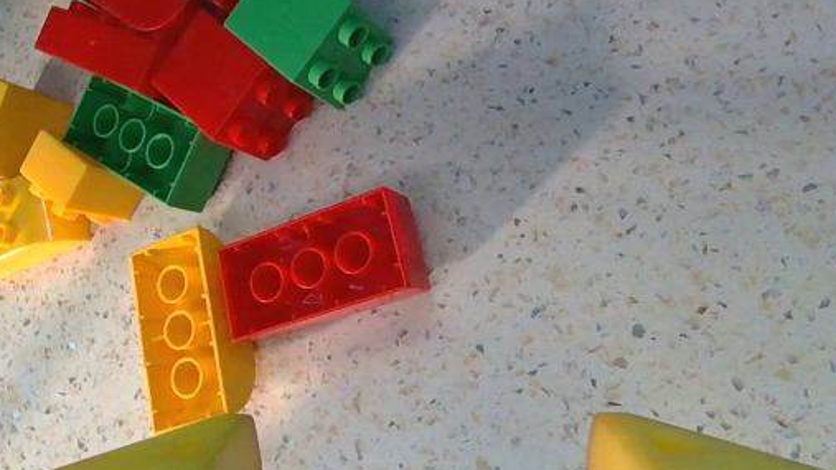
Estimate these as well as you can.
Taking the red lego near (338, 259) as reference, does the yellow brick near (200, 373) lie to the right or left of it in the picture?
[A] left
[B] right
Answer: A
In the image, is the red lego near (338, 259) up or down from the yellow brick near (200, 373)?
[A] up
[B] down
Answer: A
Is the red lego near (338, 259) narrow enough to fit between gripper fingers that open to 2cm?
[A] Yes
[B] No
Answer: B
